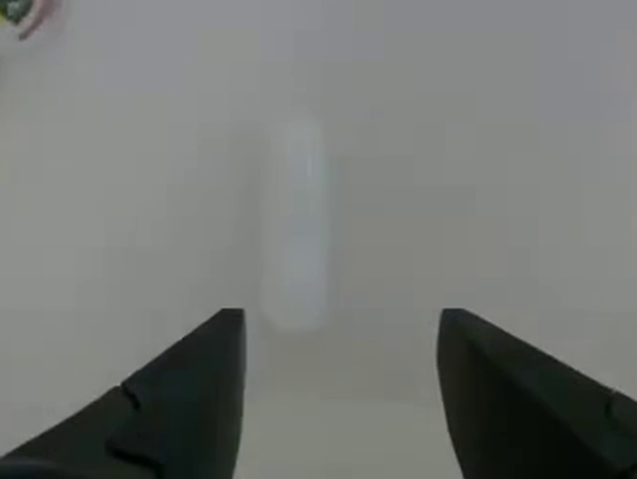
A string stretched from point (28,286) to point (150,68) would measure 3.9 inches.
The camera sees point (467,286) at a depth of 10.6 inches.
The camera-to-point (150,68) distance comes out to 9.5 inches.
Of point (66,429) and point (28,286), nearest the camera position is point (66,429).
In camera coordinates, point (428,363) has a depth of 10.5 inches.
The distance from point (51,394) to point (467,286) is 6.9 inches.
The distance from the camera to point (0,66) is 9.1 inches.
